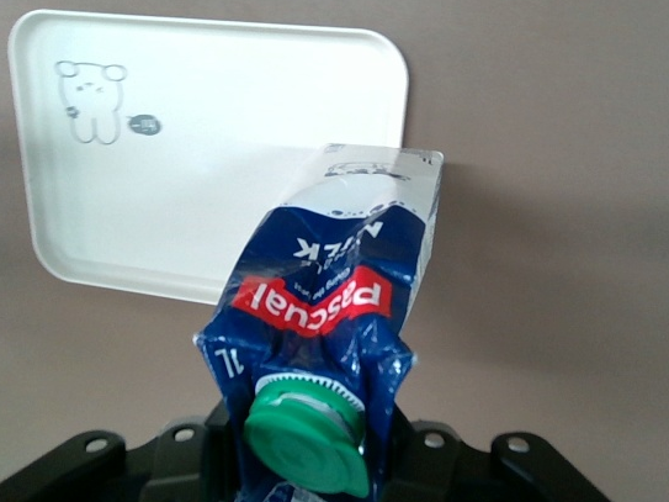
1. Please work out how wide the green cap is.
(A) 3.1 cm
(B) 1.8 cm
A
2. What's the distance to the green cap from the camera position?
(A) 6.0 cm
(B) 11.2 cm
B
